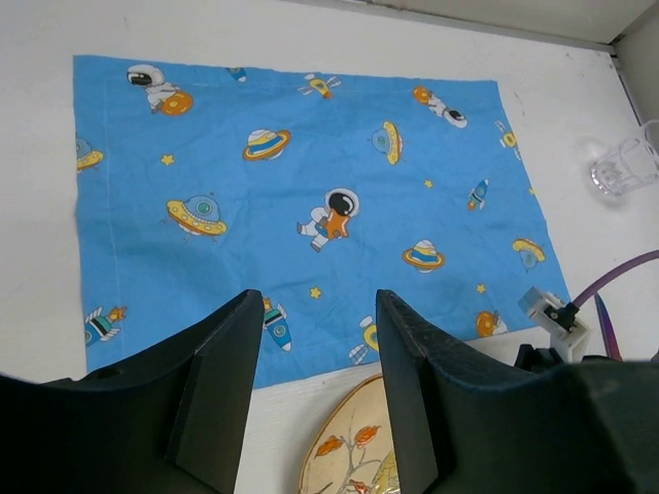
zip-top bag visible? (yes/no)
no
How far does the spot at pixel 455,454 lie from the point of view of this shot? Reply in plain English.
It's 6.3cm away.
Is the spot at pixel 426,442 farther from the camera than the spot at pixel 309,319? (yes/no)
no
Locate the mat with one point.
309,154
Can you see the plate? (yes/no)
yes
